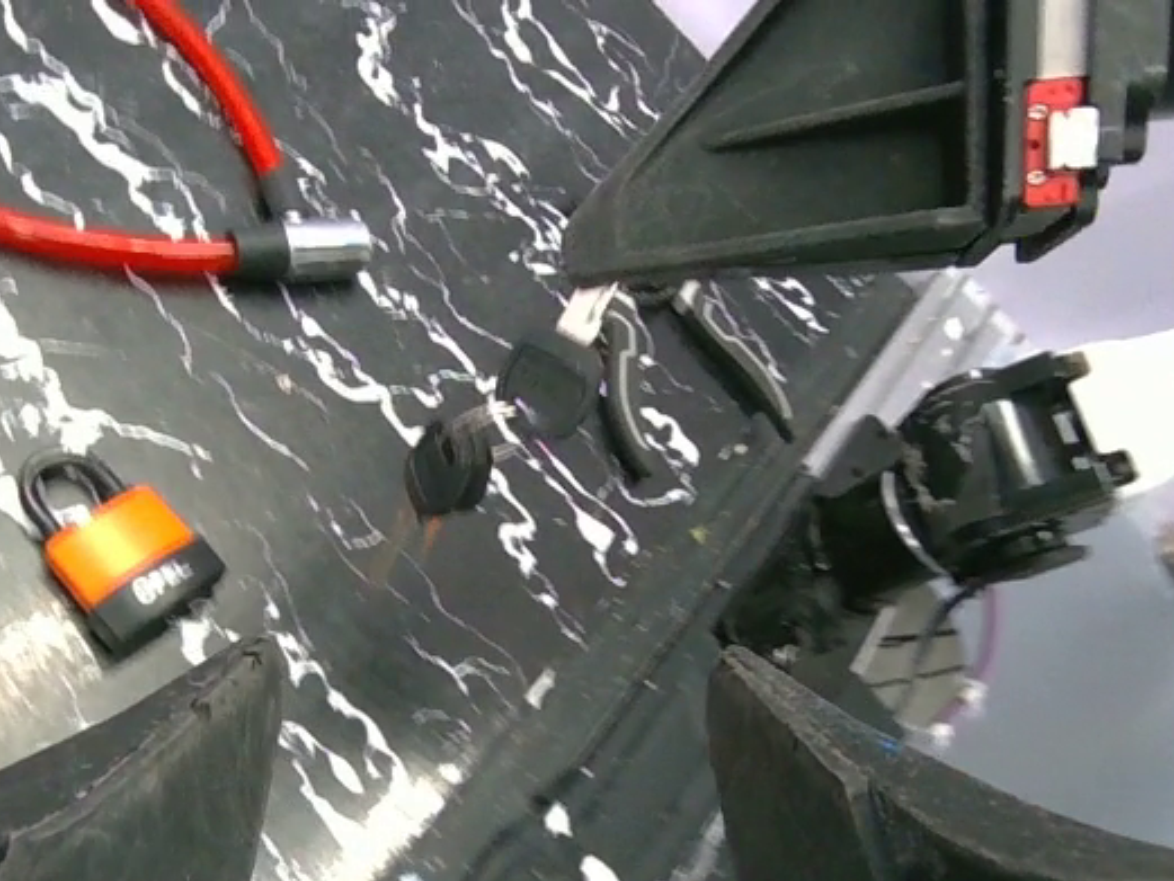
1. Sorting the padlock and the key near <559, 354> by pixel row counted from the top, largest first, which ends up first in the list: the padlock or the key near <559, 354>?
the padlock
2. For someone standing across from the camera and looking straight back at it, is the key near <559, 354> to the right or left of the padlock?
left
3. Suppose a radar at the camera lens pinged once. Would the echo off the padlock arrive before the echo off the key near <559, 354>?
no
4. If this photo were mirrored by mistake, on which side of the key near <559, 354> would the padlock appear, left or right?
right
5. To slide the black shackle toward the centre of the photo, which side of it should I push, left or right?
left
